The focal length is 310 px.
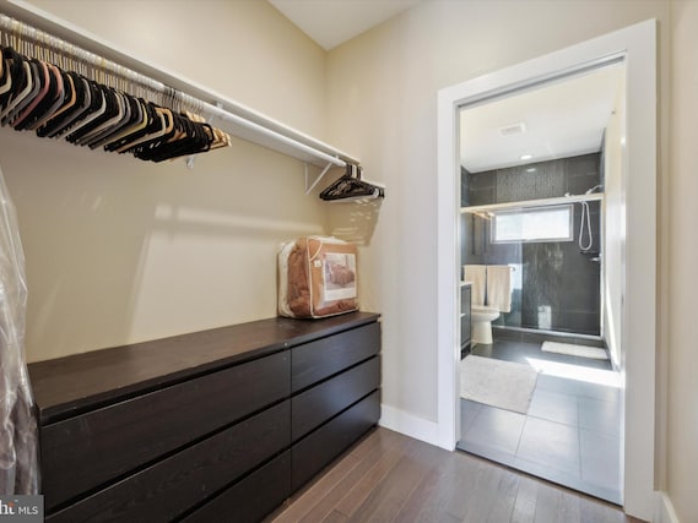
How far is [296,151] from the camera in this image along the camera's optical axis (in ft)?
6.26

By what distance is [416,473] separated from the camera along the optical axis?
1.59 meters

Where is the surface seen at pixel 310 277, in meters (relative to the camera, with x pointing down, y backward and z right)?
(0.09, -1.74, -0.22)

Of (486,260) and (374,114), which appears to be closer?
(374,114)

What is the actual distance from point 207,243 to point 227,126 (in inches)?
23.8

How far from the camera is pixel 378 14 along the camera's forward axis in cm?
201

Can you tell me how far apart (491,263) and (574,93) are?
7.08 ft

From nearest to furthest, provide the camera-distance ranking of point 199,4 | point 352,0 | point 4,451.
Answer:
point 4,451 → point 199,4 → point 352,0

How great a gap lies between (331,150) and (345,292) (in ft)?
2.94

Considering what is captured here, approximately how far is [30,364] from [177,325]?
19.3 inches

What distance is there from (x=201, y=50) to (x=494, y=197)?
12.3ft

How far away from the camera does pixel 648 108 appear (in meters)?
1.28

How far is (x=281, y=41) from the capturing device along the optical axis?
2.00 m

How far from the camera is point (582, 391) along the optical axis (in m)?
2.53

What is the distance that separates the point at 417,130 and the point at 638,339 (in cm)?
154

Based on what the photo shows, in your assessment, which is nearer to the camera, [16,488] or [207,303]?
[16,488]

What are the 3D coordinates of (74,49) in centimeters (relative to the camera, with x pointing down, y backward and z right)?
(-65, -94, -84)

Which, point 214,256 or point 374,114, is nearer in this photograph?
point 214,256

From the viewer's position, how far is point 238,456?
3.78 feet

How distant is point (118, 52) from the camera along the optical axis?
102 centimetres

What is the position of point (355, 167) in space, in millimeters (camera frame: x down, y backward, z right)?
(-608, -1978, 39)

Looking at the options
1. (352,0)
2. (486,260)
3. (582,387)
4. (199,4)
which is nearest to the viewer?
(199,4)

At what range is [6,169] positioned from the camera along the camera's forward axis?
1.01m
